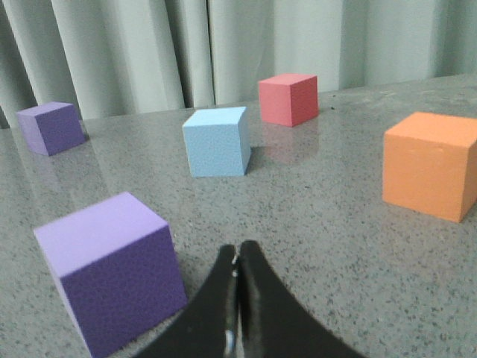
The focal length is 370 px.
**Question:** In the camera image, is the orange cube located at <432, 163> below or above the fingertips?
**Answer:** above

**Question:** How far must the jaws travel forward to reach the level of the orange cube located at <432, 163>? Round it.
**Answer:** 16 centimetres

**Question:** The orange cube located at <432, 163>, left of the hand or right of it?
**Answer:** right

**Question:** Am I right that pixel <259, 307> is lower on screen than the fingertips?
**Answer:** yes

